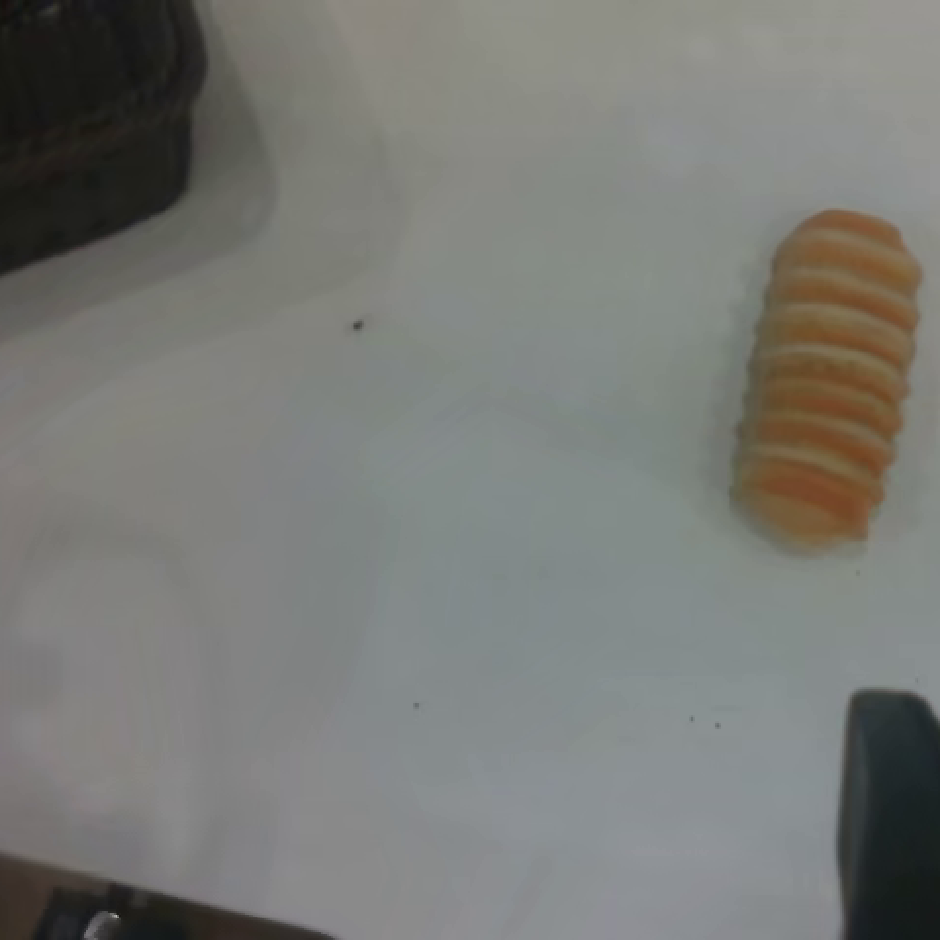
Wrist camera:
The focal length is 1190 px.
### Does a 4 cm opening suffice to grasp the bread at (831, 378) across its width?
no

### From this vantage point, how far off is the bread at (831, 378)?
approximately 0.484 m

